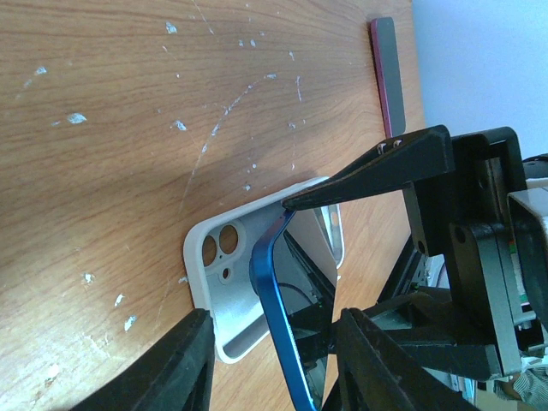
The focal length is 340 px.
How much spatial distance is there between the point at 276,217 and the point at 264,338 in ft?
0.257

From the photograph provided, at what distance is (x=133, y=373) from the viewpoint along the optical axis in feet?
0.193

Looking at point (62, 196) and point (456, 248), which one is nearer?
point (62, 196)

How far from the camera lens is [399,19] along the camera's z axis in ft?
1.597

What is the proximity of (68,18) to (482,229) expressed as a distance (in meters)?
0.184

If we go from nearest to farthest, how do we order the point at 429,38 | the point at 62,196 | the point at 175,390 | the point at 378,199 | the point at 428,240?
the point at 175,390 → the point at 62,196 → the point at 428,240 → the point at 378,199 → the point at 429,38

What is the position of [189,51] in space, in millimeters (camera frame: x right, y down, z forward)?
(-41, -78, 168)

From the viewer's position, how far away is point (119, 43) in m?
0.138

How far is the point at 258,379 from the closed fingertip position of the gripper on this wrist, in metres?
0.133

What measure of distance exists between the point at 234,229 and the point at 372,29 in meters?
0.314

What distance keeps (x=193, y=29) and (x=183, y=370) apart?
0.533ft

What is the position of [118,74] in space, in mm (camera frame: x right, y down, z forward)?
(-63, -55, 137)

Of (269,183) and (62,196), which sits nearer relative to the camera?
(62,196)

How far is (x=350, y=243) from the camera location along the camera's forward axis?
326 mm

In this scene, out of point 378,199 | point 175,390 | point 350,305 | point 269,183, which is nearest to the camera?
point 175,390

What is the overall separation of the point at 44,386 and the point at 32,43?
0.117m

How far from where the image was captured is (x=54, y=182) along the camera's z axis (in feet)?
0.385

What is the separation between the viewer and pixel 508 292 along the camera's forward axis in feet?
0.469

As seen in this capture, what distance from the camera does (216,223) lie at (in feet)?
0.574

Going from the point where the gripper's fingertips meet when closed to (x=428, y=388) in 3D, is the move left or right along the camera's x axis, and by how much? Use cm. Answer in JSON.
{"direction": "right", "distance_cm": 2.4}

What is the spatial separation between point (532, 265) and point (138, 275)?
6.40 inches

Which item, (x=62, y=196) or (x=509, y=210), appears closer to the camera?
(x=62, y=196)

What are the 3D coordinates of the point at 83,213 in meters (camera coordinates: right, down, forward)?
(-0.071, 0.003, 0.125)

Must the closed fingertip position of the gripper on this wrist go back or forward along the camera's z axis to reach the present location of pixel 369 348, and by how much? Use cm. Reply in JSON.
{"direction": "back", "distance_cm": 2.7}

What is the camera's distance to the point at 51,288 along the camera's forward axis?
0.116 metres

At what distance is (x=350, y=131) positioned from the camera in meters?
0.331

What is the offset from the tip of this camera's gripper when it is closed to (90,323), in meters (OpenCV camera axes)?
(-0.070, 0.010, 0.031)
